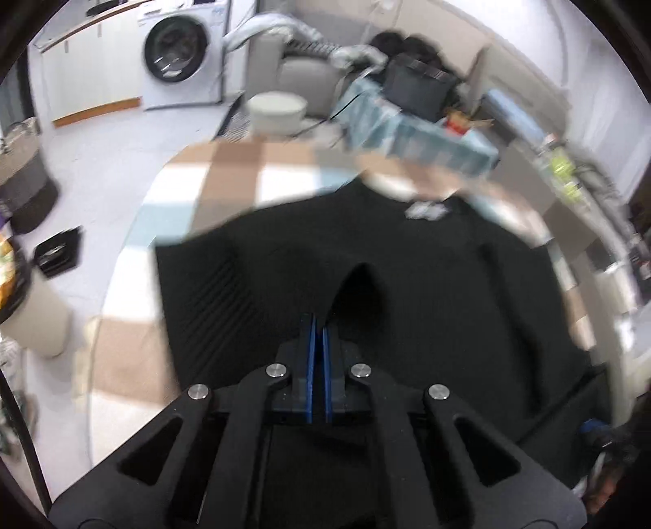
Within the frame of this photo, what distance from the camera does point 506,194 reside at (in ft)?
1.472

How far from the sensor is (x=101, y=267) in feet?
2.285

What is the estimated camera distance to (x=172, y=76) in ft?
3.927

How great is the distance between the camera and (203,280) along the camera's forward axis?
167 mm

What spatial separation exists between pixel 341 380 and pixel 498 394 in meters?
0.184

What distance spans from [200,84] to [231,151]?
171.1cm

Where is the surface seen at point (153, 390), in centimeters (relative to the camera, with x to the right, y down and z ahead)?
(-11.8, 9.6, 13.4)

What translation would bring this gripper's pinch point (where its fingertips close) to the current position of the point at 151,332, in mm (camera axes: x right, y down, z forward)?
(-130, 23, 29)

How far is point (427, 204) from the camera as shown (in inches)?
12.22

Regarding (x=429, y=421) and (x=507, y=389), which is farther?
(x=507, y=389)

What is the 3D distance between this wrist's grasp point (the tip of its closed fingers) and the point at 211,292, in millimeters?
81

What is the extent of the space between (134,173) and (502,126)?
2965 millimetres

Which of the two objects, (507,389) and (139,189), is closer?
(507,389)

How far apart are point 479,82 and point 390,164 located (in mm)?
2847

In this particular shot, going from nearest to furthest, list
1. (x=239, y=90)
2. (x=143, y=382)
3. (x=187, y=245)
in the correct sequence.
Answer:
1. (x=143, y=382)
2. (x=187, y=245)
3. (x=239, y=90)

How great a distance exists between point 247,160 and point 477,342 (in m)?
0.340

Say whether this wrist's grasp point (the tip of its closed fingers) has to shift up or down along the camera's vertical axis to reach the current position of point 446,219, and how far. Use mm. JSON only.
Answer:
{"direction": "up", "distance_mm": 87}

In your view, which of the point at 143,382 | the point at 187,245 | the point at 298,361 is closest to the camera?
the point at 298,361

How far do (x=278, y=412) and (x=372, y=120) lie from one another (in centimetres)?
113.3

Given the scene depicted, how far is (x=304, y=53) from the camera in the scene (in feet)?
3.994

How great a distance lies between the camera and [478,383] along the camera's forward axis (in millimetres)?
159

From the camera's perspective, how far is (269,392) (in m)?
0.070

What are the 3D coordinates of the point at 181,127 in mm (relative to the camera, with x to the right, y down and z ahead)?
(-910, -881, 1338)

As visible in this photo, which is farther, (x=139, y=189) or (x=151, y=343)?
(x=139, y=189)

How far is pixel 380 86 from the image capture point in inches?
43.66

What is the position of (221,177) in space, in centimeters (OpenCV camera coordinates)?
(-11.8, -10.0, 28.2)

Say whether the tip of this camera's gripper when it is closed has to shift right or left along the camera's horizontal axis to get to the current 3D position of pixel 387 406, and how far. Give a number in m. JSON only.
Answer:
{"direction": "right", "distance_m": 0.020}
